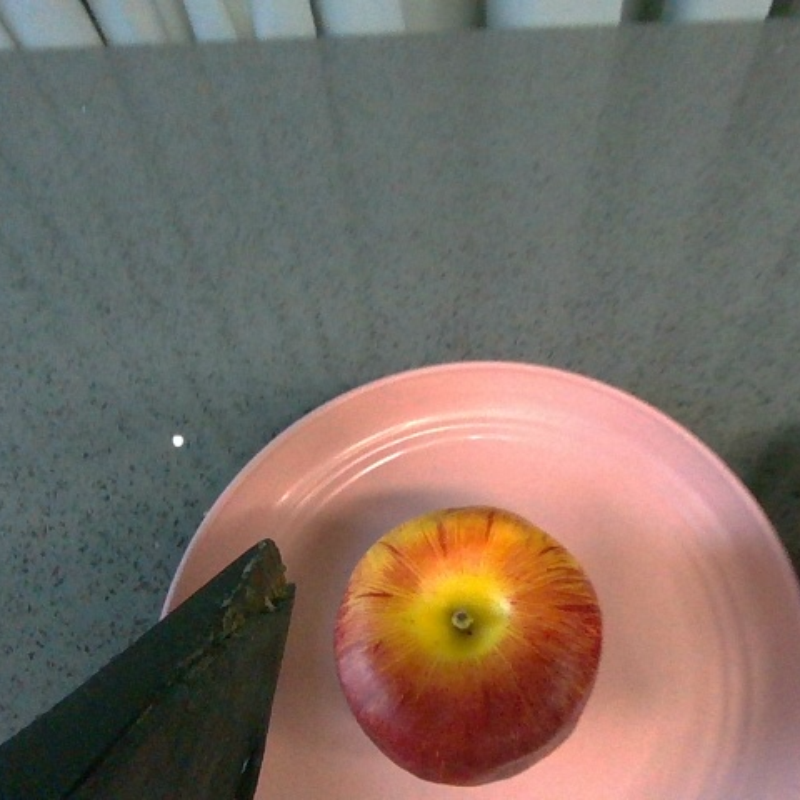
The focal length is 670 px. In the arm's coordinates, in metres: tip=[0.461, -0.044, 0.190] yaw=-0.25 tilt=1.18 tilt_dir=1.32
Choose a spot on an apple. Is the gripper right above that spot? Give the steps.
Apple: at (465, 642)
Where the gripper would land: (516, 679)
Error right in the image ≈ -0.011 m
Error up in the image ≈ 0.008 m
Image right, in the arm's axes = (cos(yaw), sin(yaw)) = (cos(-0.25), sin(-0.25)) = (0.969, -0.247)
Image up, in the arm's axes = (-sin(yaw), cos(yaw)) = (0.247, 0.969)
Move = error right × image right + error up × image up = -0.011 × (0.969, -0.247) + 0.008 × (0.247, 0.969) = (-0.009, 0.010) m
Goal = tip + move = (0.461, -0.044) + (-0.009, 0.010) = (0.452, -0.034) m
Distance to move = √((-0.009)² + 0.010²) = 0.013 m
Lined up (within 0.02 m)? 0.013 < 0.02, so yes
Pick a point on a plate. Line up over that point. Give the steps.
Plate: at (690, 549)
Where the gripper would land: (516, 679)
Error right in the image ≈ 0.066 m
Error up in the image ≈ 0.060 m
Image right, in the arm's axes = (cos(yaw), sin(yaw)) = (cos(-0.25), sin(-0.25)) = (0.969, -0.247)
Image up, in the arm's axes = (-sin(yaw), cos(yaw)) = (0.247, 0.969)
Move = error right × image right + error up × image up = 0.066 × (0.969, -0.247) + 0.060 × (0.247, 0.969) = (0.079, 0.042) m
Goal = tip + move = (0.461, -0.044) + (0.079, 0.042) = (0.540, -0.002) m
Distance to move = √(0.079² + 0.042²) = 0.089 m
Lined up already (within 0.02 m)? 0.089 ≥ 0.02, so no
